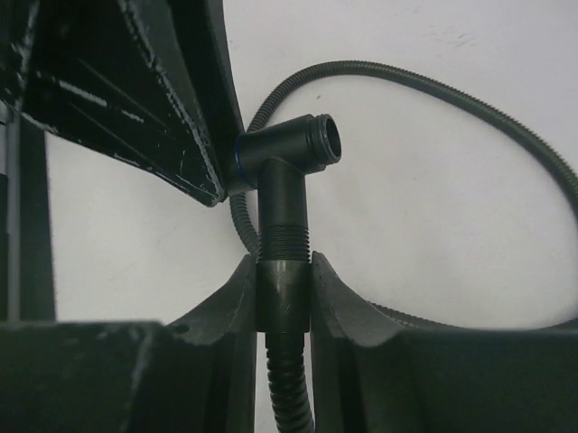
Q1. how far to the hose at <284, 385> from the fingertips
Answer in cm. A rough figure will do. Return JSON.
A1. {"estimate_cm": 5}

